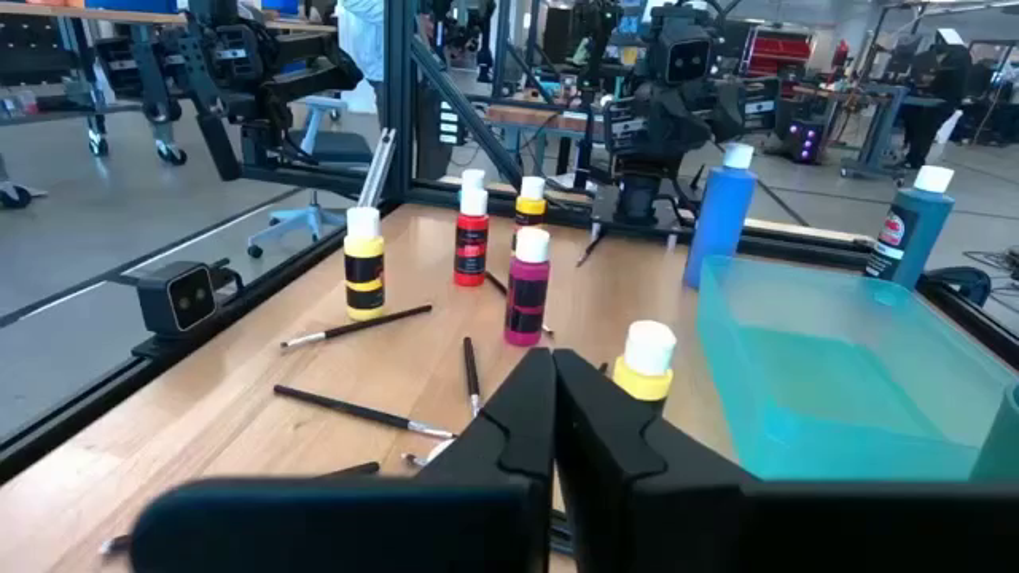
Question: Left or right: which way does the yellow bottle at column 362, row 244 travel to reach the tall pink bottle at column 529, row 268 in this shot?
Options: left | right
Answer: right

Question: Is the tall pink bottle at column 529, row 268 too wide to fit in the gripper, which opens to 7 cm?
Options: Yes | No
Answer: No

